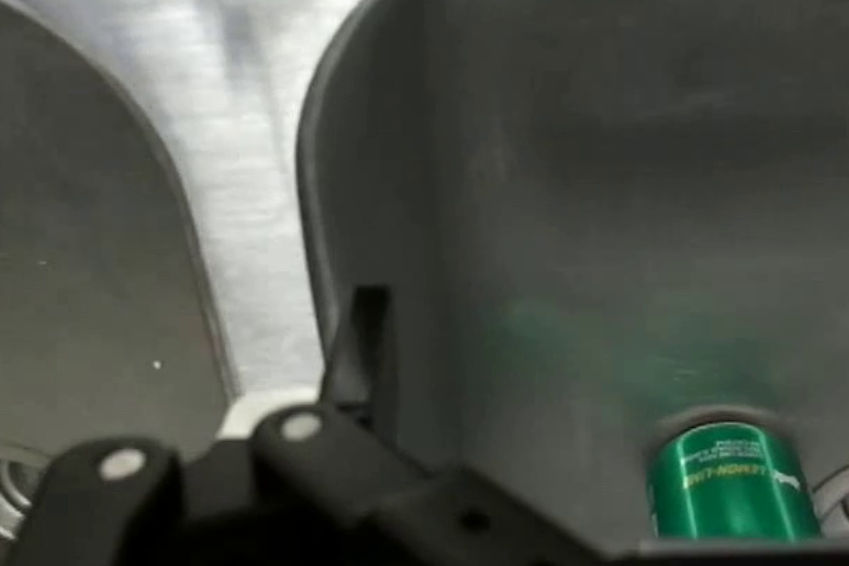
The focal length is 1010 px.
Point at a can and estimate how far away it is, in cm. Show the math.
Position in the image: (724, 467)
Opposite edges: (648, 471), (803, 476)
Size in pixels = sqrt((803 - 648)^2 + (476 - 471)^2) = 155 px
True size: about 5.4 cm
Distance = focal length * true size / size in pixels = 1010 * 5.4 / 155 = 35.2 cm
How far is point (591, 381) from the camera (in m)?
0.358
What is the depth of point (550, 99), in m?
0.305
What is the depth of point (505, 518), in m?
0.092
